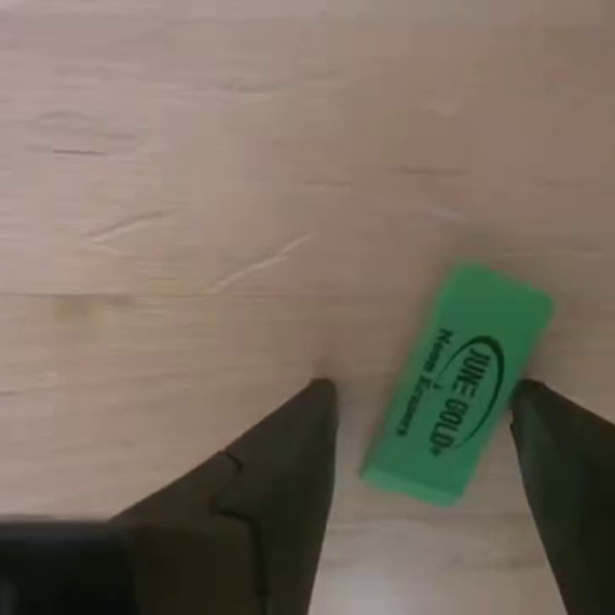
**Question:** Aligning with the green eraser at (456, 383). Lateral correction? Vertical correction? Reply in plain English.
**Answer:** Translate 0.4 cm right and 0.6 cm up.

